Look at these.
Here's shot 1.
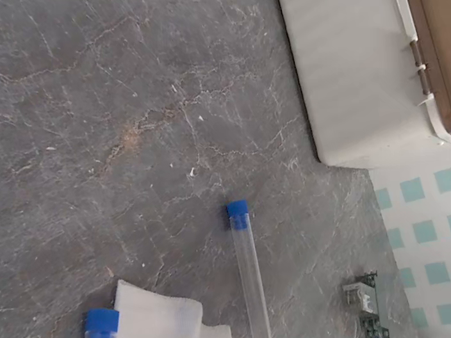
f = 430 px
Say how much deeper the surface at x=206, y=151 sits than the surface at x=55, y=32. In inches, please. 3.0
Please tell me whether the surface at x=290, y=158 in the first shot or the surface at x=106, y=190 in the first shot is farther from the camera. surface at x=290, y=158 in the first shot
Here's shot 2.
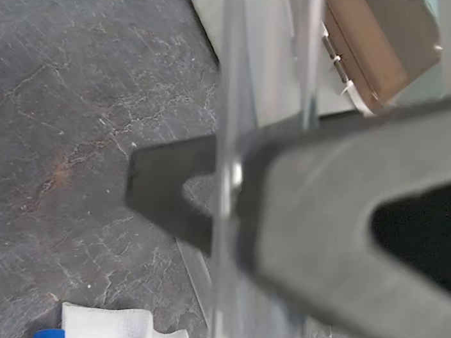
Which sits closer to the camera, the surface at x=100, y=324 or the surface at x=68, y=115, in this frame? surface at x=100, y=324
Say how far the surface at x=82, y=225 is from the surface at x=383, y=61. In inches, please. 12.4
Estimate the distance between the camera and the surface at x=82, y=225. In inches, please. 11.1
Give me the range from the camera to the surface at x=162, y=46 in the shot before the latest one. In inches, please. 12.8
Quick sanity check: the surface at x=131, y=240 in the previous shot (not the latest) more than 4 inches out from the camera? Yes
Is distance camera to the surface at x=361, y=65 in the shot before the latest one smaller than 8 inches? No
